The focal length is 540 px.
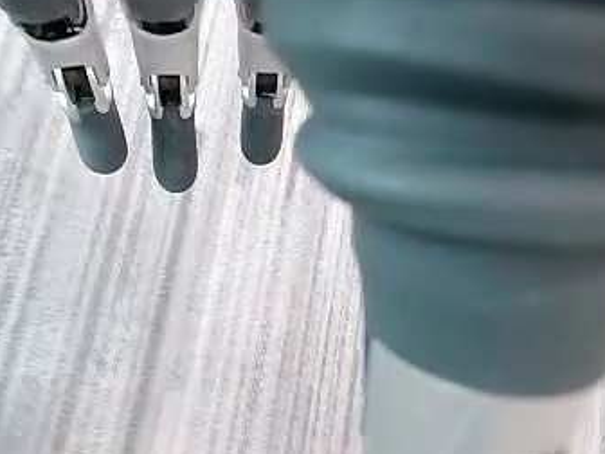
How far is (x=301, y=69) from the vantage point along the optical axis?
2.53 inches

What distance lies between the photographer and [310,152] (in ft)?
0.222

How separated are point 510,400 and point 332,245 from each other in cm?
62.8

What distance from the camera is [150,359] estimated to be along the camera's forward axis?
0.530 meters

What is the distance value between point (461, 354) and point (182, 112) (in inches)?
4.48

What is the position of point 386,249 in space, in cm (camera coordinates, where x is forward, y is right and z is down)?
(6.7, 1.0, 0.3)

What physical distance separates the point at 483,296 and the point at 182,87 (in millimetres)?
100

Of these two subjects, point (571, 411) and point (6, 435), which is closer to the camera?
point (571, 411)

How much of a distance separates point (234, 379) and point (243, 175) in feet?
0.763

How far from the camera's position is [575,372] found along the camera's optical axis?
0.216ft

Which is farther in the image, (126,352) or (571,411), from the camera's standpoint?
(126,352)

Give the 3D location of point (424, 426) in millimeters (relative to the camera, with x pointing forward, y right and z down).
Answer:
(72, 15, 25)

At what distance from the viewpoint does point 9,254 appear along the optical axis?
46.7cm

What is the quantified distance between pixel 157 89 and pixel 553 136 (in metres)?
0.104

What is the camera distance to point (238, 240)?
61.6cm

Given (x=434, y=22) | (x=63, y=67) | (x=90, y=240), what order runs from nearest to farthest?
1. (x=434, y=22)
2. (x=63, y=67)
3. (x=90, y=240)

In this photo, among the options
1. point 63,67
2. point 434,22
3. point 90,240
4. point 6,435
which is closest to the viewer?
point 434,22

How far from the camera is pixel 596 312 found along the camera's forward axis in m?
0.062

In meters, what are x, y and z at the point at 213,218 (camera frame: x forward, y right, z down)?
(0.601, -0.100, -0.009)

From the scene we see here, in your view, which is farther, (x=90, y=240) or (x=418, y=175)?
(x=90, y=240)

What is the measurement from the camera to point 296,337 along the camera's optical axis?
2.094 feet

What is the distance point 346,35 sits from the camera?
5.6 cm

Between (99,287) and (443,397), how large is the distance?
0.494 metres
